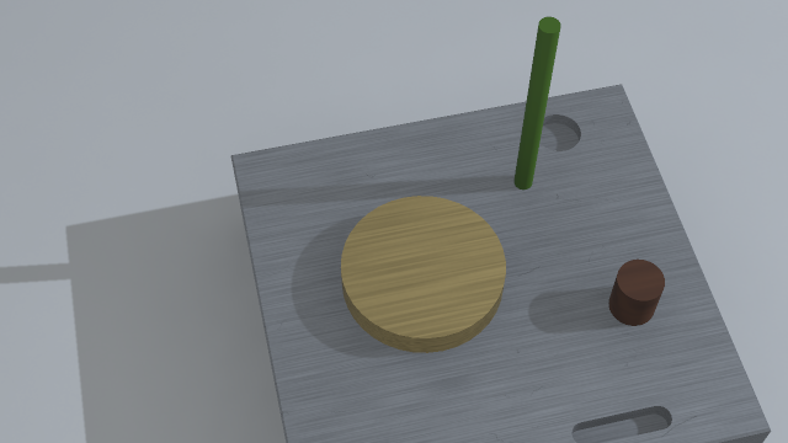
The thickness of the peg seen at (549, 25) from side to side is 0.5 centimeters.
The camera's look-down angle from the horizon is 57°.
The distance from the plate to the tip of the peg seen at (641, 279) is 1.2 centimeters.
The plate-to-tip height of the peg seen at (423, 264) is 0.7 centimeters.
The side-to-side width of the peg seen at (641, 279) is 1.1 centimeters.
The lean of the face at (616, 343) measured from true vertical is 90°.
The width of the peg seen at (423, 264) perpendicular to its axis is 3.8 centimeters.
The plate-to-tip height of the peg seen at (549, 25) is 5.7 centimeters.
